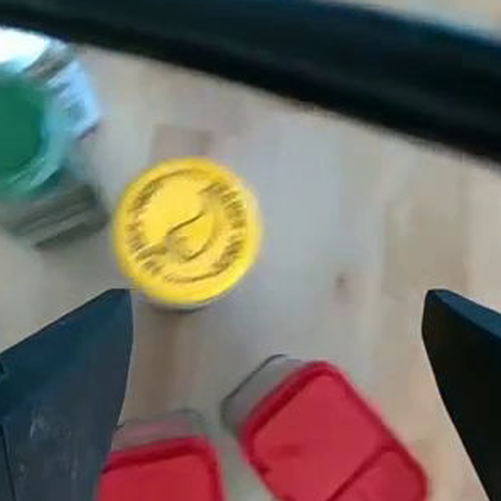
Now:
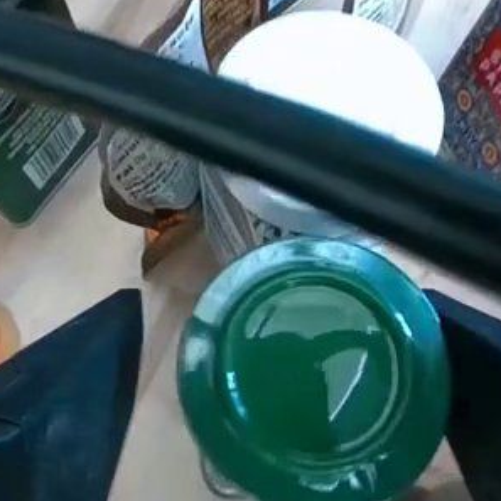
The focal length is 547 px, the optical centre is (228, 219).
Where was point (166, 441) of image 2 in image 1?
[1, 254]
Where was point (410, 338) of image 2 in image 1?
moved
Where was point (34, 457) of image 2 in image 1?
on the gripper
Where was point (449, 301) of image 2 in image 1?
on the gripper
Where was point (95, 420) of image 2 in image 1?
on the gripper
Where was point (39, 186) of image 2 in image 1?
out of view
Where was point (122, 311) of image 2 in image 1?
on the gripper
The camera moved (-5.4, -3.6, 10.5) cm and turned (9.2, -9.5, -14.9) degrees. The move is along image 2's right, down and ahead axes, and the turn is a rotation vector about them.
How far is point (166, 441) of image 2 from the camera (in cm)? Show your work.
Match in image 1: (1, 254)
Lens distortion: small
Without the rotation = (1, 254) rotated by (-9.2, 9.5, 14.9) degrees = (86, 292)
Disparity in y = 292 - 441 = -149 px
Pixels from centre = 292 - 219 = 73 px
Depth = (focal length · move down - pixels from centre · move ahead) / disparity = (547 · (-3.6) - 73 · 10.5) / (-149) = (-1969.2 - 766.5) / (-149) = -2735.7 / (-149) = 18.4 cm
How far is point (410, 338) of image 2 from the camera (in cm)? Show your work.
Match in image 1: it moved, so can't triangulate
Depth by eye ≈ 8.7 cm
